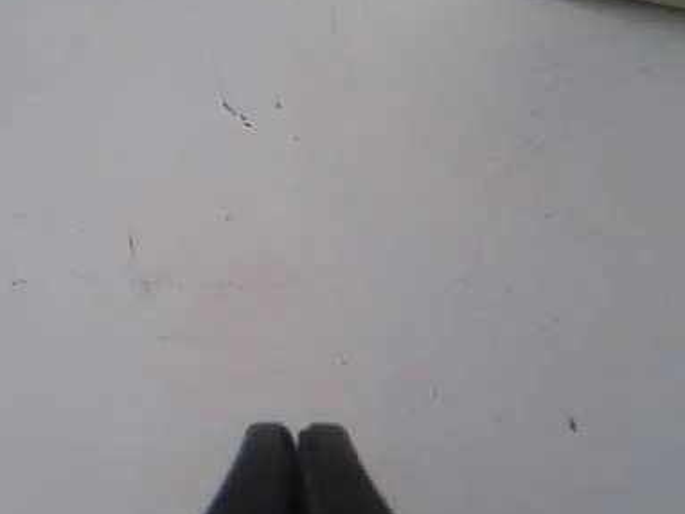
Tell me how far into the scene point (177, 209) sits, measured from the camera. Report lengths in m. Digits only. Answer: 0.306
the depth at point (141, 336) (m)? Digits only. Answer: 0.267
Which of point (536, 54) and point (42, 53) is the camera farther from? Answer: point (536, 54)
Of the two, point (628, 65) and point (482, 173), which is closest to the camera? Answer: point (482, 173)
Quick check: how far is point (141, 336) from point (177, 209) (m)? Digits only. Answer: 0.057
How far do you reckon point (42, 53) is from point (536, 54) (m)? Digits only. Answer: 0.219
